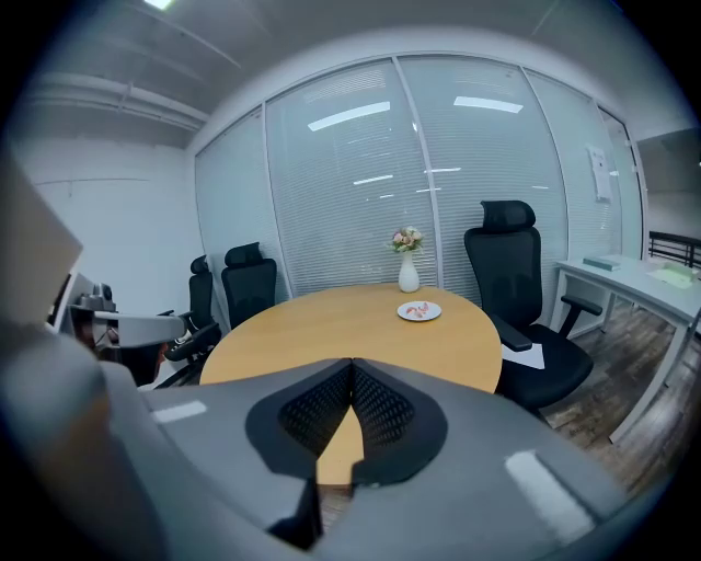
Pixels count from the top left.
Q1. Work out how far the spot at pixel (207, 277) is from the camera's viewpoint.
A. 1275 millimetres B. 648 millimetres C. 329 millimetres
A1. A. 1275 millimetres

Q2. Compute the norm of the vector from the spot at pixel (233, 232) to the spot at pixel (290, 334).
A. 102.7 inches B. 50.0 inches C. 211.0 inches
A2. B. 50.0 inches

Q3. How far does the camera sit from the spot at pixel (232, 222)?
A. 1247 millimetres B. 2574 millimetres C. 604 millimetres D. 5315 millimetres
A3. A. 1247 millimetres

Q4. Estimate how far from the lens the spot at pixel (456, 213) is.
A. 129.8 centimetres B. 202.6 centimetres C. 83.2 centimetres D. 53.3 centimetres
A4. C. 83.2 centimetres

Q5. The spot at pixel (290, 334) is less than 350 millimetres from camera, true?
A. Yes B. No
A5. B. No

